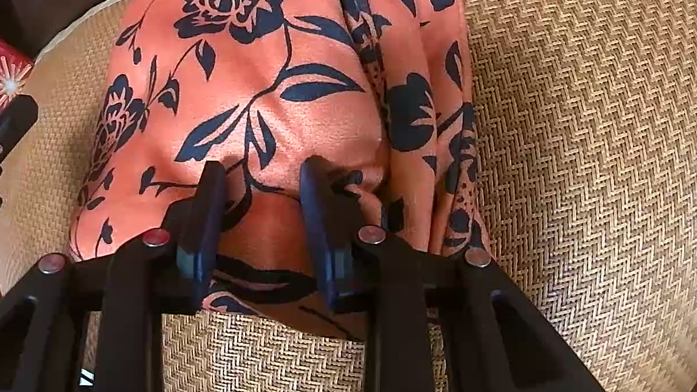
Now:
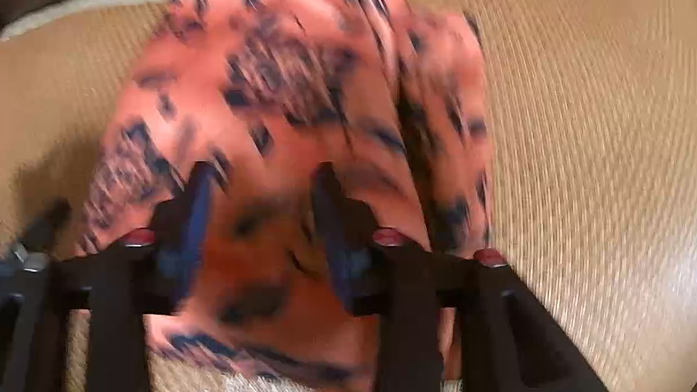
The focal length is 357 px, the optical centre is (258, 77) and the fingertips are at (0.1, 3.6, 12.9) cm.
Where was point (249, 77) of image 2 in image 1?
[200, 5]
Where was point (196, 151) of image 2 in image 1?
[159, 84]
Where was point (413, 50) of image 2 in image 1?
out of view
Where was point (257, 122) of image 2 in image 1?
[199, 37]
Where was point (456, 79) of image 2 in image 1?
out of view
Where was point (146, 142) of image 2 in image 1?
[126, 91]
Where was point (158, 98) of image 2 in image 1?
[133, 52]
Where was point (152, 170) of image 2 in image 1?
[129, 111]
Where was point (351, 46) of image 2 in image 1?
out of view
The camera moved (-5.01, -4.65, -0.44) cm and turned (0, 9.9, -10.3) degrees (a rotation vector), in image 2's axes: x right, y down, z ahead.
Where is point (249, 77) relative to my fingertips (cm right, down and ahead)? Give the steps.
In image 1: (200, 5)
Lens distortion: small
With the camera's turn undone = (200, 5) rotated by (0, -9.9, 10.3) degrees = (149, -13)
Parallax in x = 149 - 249 = -100 px
Pixels from centre = 149 - 258 = -109 px
Depth = (focal length * move right - pixels from centre * move ahead) / parallax = (357 * (-5.01) - (-109) * (-0.44)) / (-100) = (-1788.57 - 47.96) / (-100) = -1836.53 / (-100) = 18.4 cm
Right of the camera = (x - centre x) * depth / focal length = (249 - 258) * 18.4 / 357 = -0.5 cm
Down from the camera = (y - centre y) * depth / focal length = (77 - 77) * 18.4 / 357 = 0.0 cm
From the fingertips = (right, down, depth) - fingertips = (-0.5, 0.0, 18.4) - (0.1, 3.6, 12.9) = (-0.6, -3.6, 5.5) cm
Would closing now pinch that exact spot? no
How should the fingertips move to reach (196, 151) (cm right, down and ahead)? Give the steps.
In image 1: (159, 84)
Lens distortion: small
With the camera's turn undone = (159, 84) rotated by (0, -9.9, 10.3) degrees = (89, 60)
Parallax in x = 89 - 196 = -107 px
Pixels from centre = 89 - 258 = -169 px
Depth = (focal length * move right - pixels from centre * move ahead) / parallax = (357 * (-5.01) - (-169) * (-0.44)) / (-107) = (-1788.57 - 74.36) / (-107) = -1862.93 / (-107) = 17.4 cm
Right of the camera = (x - centre x) * depth / focal length = (196 - 258) * 17.4 / 357 = -3.0 cm
Down from the camera = (y - centre y) * depth / focal length = (151 - 77) * 17.4 / 357 = 3.6 cm
From the fingertips = (right, down, depth) - fingertips = (-3.0, 3.6, 17.4) - (0.1, 3.6, 12.9) = (-3.1, 0.0, 4.5) cm
Would closing now pinch that exact spot? no
